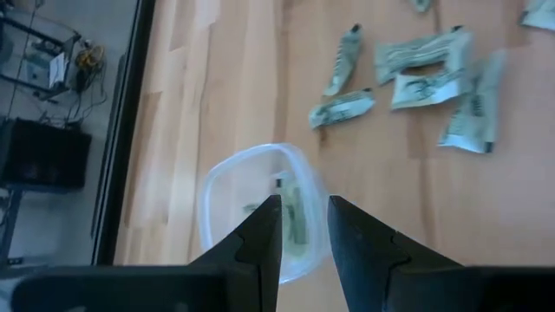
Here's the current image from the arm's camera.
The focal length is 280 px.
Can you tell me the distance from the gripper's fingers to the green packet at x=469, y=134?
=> 0.116 m.
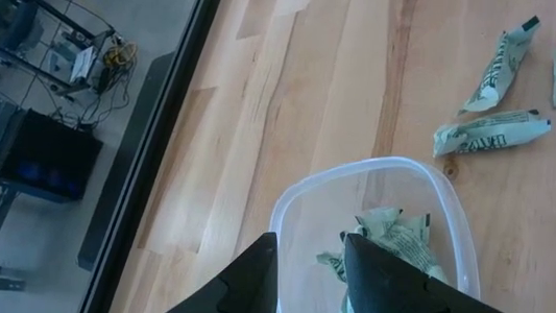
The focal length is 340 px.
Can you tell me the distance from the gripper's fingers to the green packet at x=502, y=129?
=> 0.125 m.
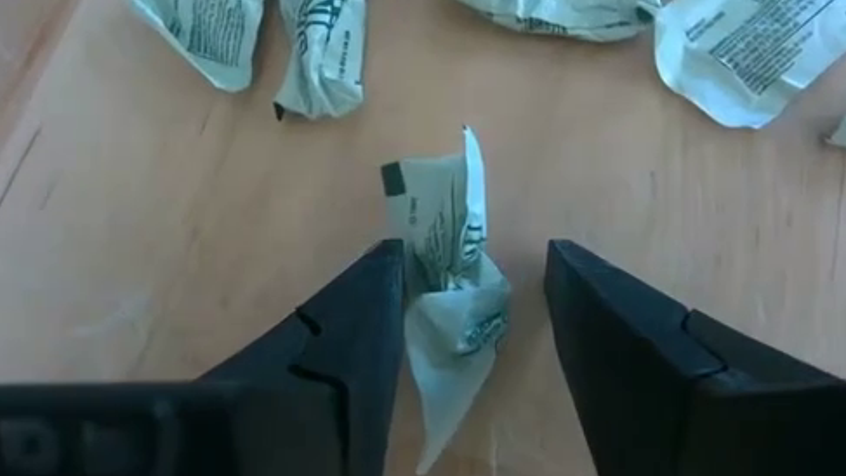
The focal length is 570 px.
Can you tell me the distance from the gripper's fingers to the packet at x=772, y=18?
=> 0.082 m.
